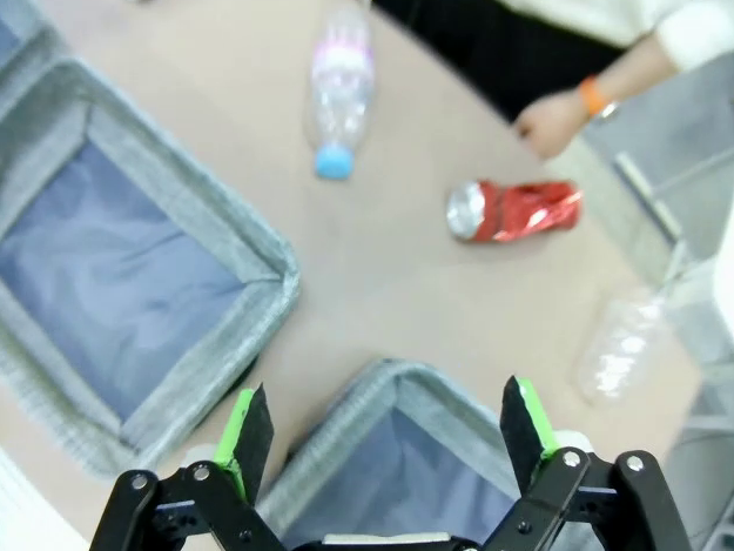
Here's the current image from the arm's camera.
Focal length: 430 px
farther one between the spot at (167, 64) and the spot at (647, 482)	spot at (167, 64)
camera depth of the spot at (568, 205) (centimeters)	37
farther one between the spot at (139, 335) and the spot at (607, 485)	spot at (139, 335)
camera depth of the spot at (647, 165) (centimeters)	148
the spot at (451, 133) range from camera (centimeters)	40
